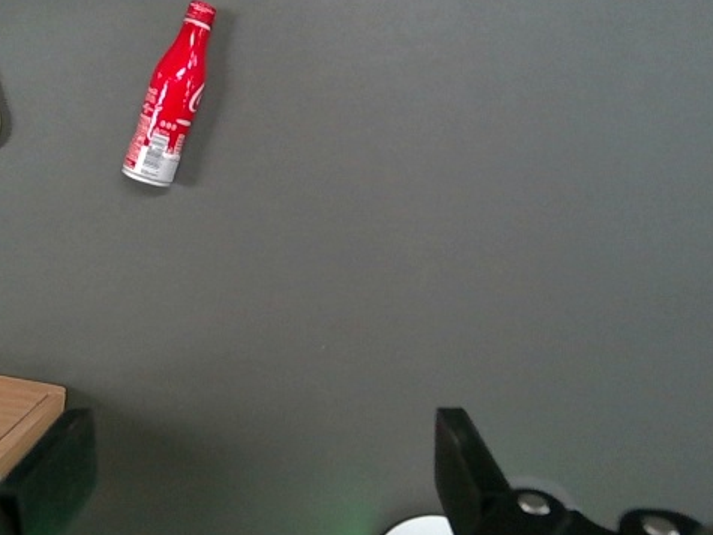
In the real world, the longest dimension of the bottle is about 0.19 m.
